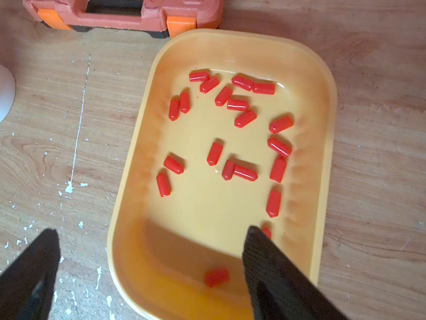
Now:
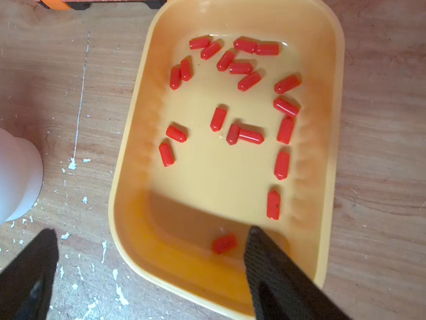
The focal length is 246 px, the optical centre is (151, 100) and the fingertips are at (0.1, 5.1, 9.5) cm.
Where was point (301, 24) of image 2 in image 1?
[296, 69]
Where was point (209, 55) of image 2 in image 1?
[208, 89]
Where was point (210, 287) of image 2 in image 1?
out of view
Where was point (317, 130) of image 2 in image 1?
[309, 172]
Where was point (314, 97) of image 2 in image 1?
[306, 140]
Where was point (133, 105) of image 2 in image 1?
[136, 135]
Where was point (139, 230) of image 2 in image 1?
[134, 260]
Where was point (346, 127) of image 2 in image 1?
[334, 169]
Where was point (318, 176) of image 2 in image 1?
[308, 215]
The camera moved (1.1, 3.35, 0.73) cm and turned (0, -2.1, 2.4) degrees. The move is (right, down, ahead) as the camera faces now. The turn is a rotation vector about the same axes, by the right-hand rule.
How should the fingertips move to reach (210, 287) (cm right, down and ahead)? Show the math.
Same point in image 1: out of view, so can't triangulate
Depth by eye ≈ 20.4 cm
Right of the camera ≈ 4.9 cm
Down from the camera ≈ 14.5 cm
Offset = (right, down, depth) − fingertips = (4.9, 14.5, 20.4) − (0.1, 5.1, 9.5) = (4.8, 9.4, 10.9) cm
Would closing now pinch that exact spot? no
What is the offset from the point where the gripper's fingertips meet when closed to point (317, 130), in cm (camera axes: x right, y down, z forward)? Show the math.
Same point in image 1: (309, 172)
Lens distortion: small, but non-square pixels can throw off triangulation
Depth by eye ≈ 21.2 cm
Right of the camera ≈ 14.4 cm
Down from the camera ≈ 2.4 cm
Offset = (right, down, depth) − fingertips = (14.4, 2.4, 21.2) − (0.1, 5.1, 9.5) = (14.3, -2.7, 11.7) cm
Would closing now pinch that exact spot? no
